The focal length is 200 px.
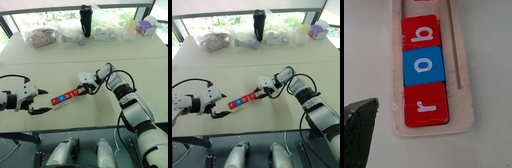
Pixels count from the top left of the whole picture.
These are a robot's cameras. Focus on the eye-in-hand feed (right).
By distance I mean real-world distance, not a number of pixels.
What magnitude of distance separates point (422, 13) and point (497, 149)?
0.13 m

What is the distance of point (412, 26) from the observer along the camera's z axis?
0.555ft

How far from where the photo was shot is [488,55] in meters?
0.17

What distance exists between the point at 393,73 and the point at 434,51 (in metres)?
0.04

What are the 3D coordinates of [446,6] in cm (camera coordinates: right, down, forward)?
(1.6, -6.9, 18.2)

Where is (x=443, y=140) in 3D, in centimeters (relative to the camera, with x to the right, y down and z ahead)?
(1.1, 4.1, 14.5)

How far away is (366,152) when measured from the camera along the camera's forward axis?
0.276 feet

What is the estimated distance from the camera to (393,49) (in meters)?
0.17

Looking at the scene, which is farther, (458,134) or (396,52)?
(396,52)

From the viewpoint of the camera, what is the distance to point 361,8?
0.631 feet

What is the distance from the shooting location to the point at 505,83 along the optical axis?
157mm

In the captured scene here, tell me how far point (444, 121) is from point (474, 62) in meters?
0.06

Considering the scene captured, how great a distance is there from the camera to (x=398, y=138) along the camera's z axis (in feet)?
0.49

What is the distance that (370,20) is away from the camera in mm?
187

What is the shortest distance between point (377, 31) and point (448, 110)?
0.318ft

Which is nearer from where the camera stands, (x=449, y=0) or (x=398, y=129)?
(x=398, y=129)

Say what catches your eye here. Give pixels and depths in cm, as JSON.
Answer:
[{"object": "wooden tray", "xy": [464, 107], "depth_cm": 14.9}]
